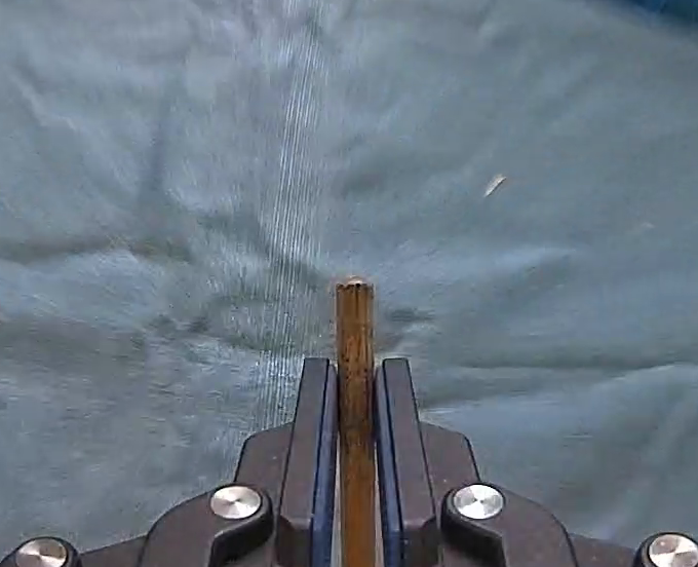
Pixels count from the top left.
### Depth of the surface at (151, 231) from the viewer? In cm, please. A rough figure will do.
~22 centimetres

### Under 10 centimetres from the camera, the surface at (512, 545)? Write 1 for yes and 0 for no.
1

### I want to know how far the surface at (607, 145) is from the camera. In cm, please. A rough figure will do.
~28 centimetres

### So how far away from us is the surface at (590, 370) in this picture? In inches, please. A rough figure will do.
~10 inches

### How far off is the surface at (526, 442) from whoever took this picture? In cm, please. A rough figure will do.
~23 centimetres

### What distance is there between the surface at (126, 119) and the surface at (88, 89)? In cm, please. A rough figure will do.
~2 centimetres

